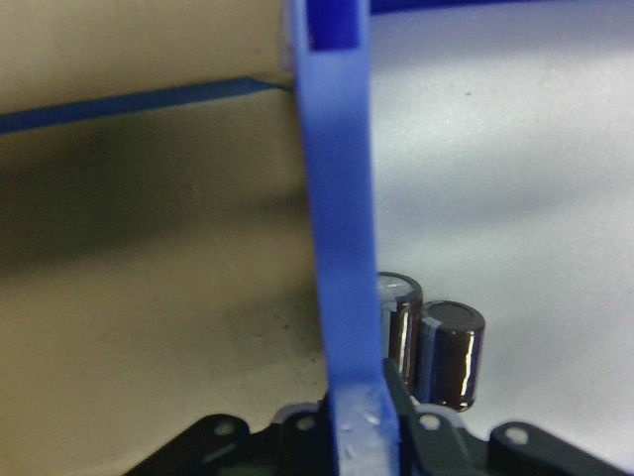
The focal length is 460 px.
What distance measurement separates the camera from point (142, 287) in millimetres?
270

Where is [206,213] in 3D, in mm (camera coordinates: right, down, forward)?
(-66, -14, 265)

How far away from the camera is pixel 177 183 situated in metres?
0.256

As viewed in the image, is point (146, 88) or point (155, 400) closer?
point (146, 88)

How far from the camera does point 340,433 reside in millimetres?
105

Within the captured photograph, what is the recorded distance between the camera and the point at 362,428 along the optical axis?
0.106 m

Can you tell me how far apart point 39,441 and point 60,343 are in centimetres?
7.1

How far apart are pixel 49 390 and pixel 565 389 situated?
36.0 centimetres

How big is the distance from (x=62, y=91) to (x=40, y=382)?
170mm

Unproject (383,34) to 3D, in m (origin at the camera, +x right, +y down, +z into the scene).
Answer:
(0.033, -0.108, 0.243)

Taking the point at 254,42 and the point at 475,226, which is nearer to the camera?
the point at 254,42

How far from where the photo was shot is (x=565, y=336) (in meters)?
0.334

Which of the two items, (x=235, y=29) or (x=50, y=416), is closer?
(x=235, y=29)

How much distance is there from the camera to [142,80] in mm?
236

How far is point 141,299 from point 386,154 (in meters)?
0.168

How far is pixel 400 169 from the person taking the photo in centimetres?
26.8

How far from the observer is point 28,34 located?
0.219 meters
